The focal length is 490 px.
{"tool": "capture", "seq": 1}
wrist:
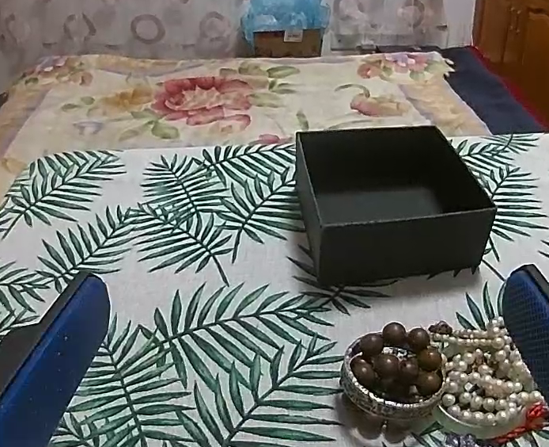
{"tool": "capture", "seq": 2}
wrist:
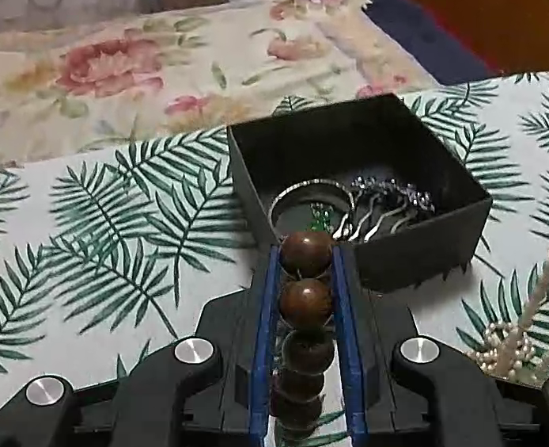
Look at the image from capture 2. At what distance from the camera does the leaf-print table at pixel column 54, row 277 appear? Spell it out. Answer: Thirty centimetres
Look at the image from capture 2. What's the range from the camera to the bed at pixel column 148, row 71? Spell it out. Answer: One hundred nine centimetres
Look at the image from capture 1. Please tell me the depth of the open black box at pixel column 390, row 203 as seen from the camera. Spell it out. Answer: Forty-two centimetres
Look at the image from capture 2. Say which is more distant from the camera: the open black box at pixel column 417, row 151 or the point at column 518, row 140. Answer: The point at column 518, row 140
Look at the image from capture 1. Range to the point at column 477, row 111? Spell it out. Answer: One hundred twenty-two centimetres
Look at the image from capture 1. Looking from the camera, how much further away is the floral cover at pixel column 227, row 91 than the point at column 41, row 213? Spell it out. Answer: Eighty-nine centimetres
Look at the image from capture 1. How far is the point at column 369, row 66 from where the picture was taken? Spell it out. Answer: One hundred forty-four centimetres
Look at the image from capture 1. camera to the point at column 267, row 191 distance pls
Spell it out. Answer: Forty-four centimetres
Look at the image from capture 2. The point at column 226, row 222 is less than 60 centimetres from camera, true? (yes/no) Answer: Yes
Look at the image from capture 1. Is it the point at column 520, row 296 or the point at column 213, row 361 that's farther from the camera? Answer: The point at column 213, row 361
